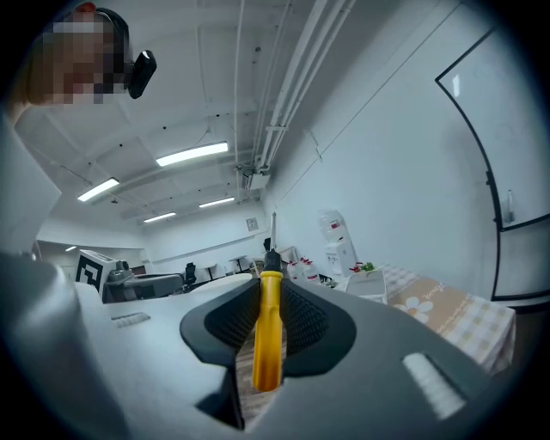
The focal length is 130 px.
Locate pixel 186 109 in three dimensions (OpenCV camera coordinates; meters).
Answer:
(-1.384, -1.712, 1.487)

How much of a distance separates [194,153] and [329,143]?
1.932 m

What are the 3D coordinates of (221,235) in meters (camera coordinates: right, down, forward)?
(-2.054, 0.735, 4.860)

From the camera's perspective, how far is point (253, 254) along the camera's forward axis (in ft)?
16.595

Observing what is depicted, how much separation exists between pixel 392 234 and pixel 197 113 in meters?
3.145

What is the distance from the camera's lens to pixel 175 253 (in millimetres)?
4280

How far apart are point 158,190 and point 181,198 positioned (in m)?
0.878

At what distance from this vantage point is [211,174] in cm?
331.4

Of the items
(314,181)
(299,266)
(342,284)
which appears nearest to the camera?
(342,284)

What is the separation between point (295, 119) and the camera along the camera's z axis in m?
1.961

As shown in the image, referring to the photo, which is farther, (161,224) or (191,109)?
(161,224)

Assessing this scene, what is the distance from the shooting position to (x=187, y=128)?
1814 mm

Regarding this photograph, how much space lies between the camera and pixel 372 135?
95.2 centimetres

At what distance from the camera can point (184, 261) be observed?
14.239ft

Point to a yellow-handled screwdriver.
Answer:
(268, 331)

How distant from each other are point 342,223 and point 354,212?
254 millimetres

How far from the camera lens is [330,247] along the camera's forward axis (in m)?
1.661

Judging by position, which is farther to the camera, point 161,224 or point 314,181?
point 161,224
